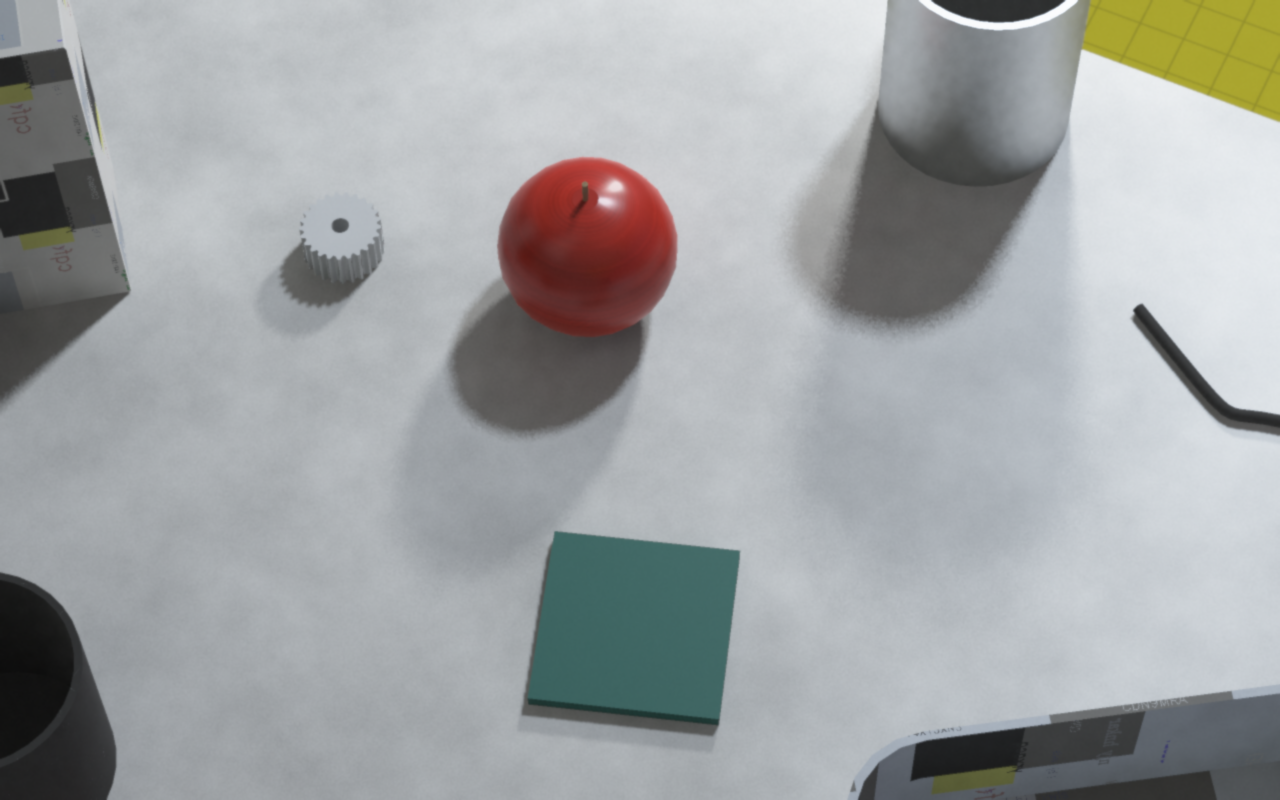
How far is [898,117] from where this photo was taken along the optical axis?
1.33m

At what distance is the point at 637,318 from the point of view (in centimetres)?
127.8

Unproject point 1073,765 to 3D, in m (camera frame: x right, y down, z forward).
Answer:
(0.162, 0.137, 1.173)

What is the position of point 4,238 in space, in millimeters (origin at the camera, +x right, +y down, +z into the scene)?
(-258, -65, 1269)

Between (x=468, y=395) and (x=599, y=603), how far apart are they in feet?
0.38

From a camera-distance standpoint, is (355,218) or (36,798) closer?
(36,798)

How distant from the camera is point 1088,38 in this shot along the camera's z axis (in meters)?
2.29

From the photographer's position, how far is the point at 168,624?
1236 mm

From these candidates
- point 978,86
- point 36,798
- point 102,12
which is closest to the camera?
point 36,798

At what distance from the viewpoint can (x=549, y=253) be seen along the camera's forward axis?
1.25m

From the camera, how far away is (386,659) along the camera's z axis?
4.024 feet

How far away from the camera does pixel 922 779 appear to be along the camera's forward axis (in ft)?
3.82

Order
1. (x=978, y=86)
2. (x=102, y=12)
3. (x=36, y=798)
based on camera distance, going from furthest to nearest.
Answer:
(x=102, y=12), (x=978, y=86), (x=36, y=798)

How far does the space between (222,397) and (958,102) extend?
0.33 metres

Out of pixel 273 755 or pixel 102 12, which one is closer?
pixel 273 755

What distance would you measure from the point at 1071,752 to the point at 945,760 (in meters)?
0.05

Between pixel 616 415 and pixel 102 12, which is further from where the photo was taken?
pixel 102 12

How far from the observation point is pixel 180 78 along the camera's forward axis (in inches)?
54.23

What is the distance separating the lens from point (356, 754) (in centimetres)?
120.5

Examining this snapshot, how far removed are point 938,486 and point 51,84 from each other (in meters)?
0.39

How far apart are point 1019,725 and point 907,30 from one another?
30.7 cm

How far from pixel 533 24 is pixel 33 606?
1.239 ft

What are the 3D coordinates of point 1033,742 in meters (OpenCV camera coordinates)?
(0.145, 0.126, 1.150)
